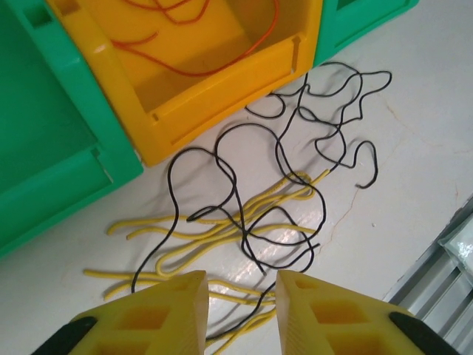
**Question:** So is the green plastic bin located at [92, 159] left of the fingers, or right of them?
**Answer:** left

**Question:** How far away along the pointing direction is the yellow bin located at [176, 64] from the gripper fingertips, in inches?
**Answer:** 4.9

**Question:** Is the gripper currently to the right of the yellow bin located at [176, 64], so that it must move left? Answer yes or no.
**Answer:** Yes

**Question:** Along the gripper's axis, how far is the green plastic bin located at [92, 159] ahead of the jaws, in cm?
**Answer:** 4.7

